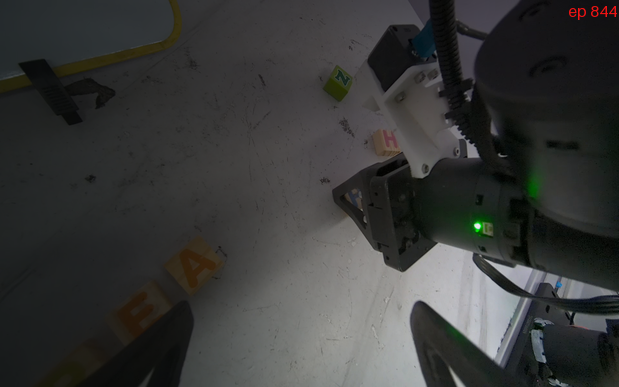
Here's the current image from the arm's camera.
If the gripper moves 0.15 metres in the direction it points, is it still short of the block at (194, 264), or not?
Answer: nope
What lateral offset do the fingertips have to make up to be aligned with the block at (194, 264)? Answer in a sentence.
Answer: The lateral shift required before the jaws line up with the block at (194, 264) is 0.083 metres to the left.
